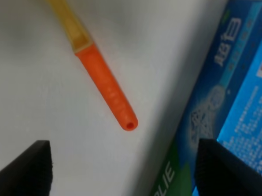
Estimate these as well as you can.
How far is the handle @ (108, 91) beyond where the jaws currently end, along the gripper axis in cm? about 7.9 cm
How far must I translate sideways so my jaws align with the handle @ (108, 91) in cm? left: 1.0 cm
